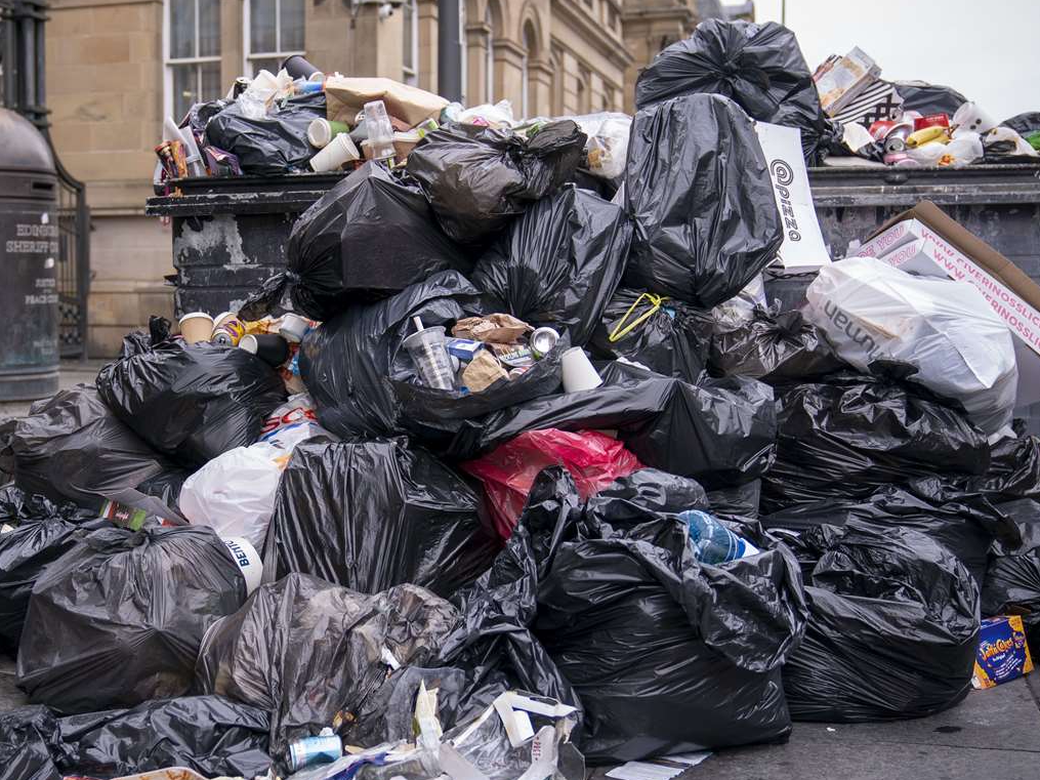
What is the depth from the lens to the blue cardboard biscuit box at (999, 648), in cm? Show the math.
Opposite edges: (1000, 615), (1000, 685)
Actual size parallel to the image plane ≈ 19.1 cm
Size in pixels = 685 − 615 = 70 px
Focal length ≈ 1340 px
Distance = focal length × actual size / size in pixels = 1340 × 19.1 / 70 = 365.6 cm
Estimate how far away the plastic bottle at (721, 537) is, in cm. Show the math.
Opposite edges: (680, 513), (740, 560)
Actual size parallel to the image plane ≈ 18.3 cm
Size in pixels = √((740 − 680)² + (560 − 513)²) = 76 px
Distance = focal length × actual size / size in pixels = 1340 × 18.3 / 76 = 322.7 cm
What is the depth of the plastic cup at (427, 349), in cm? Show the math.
Opposite edges: (417, 315), (450, 392)
Actual size parallel to the image plane ≈ 23.6 cm
Size in pixels = √((450 − 417)² + (392 − 315)²) = 84 px
Distance = focal length × actual size / size in pixels = 1340 × 23.6 / 84 = 376.5 cm
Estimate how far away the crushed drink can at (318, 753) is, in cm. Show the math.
Opposite edges: (287, 762), (342, 740)
Actual size parallel to the image plane ≈ 13.0 cm
Size in pixels = √((342 − 287)² + (762 − 740)²) = 59 px
Distance = focal length × actual size / size in pixels = 1340 × 13.0 / 59 = 295.3 cm
